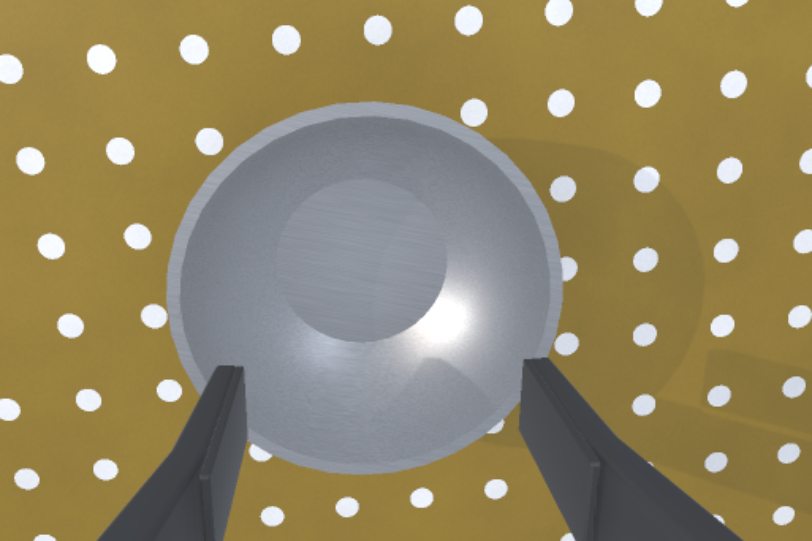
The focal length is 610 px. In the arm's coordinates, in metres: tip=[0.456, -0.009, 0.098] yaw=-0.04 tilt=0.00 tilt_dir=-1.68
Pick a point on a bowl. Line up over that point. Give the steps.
Bowl: pixel (366, 285)
Spot straight below the gripper: (374, 328)
Gap right in the picture ~ -0.003 m
Gap up in the picture ~ 0.013 m
Picture right, in the arm's axes = (cos(yaw), sin(yaw)) = (cos(-0.04), sin(-0.04)) = (0.999, -0.040)
Picture up, in the arm's axes = (-sin(yaw), cos(yaw)) = (0.040, 0.999)
Move = gap right * picture right + gap up * picture up = -0.003 * (0.999, -0.040) + 0.013 * (0.040, 0.999) = (-0.002, 0.013) m
New position = tip + move = (0.456, -0.009) + (-0.002, 0.013) = (0.454, 0.004) m
Length of the move = sqrt((-0.002)**2 + 0.013**2) = 0.013 m
Already lined up (within 0.02 m)? 0.013 < 0.02, so yes
